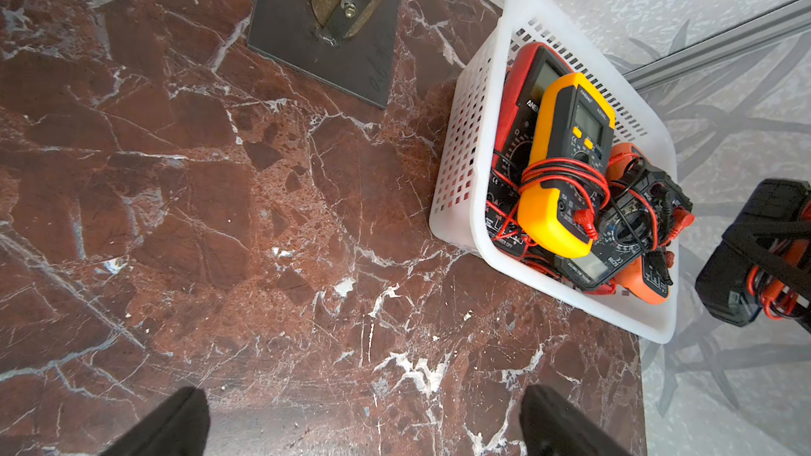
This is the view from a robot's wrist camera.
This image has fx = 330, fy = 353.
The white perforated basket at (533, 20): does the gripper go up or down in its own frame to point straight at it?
up
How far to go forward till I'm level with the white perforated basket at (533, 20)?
32.6 centimeters
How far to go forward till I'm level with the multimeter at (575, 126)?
21.3 centimeters
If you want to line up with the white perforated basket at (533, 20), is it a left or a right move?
right
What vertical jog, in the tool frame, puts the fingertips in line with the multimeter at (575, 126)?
up 2.8 centimeters
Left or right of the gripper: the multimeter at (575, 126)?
right
